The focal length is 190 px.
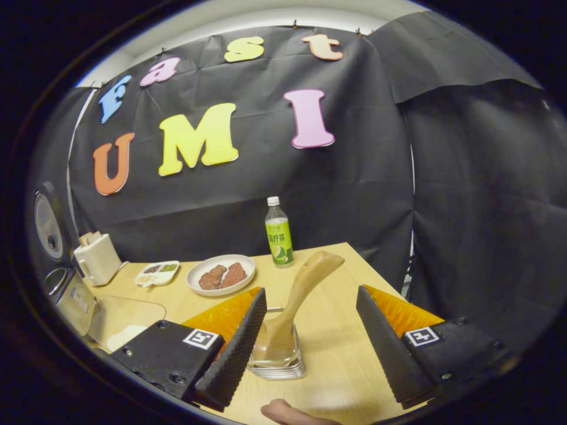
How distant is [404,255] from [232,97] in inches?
44.09

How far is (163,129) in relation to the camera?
23.97 inches

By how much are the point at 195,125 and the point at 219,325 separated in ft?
2.585

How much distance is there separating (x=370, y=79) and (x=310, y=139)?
0.481 meters

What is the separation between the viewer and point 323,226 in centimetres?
73.3

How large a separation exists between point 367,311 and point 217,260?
529 millimetres

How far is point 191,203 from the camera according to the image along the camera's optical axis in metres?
0.679

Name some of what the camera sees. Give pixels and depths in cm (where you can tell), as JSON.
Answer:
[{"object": "wooden spoon", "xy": [297, 301]}, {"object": "green bottle", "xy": [278, 232], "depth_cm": 47.4}, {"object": "clear flat tray", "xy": [120, 321]}, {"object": "chopstick holder", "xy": [284, 373]}, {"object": "white plate", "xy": [221, 274], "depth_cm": 47.5}, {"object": "small divided dish", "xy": [157, 273], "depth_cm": 48.7}]

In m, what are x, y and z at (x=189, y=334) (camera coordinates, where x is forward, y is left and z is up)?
(0.064, 0.048, -0.065)

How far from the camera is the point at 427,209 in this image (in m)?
0.614

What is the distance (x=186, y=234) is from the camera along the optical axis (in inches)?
27.33

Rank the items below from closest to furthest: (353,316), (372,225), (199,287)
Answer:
1. (353,316)
2. (199,287)
3. (372,225)

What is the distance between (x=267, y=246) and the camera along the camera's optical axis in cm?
73.6

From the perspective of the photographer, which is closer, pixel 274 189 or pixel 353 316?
pixel 353 316

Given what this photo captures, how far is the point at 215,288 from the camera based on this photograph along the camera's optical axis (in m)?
0.402

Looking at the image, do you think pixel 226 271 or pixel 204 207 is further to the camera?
pixel 204 207

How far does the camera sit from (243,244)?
72.7cm

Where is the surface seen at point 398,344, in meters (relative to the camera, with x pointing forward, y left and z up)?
(0.053, -0.051, -0.070)
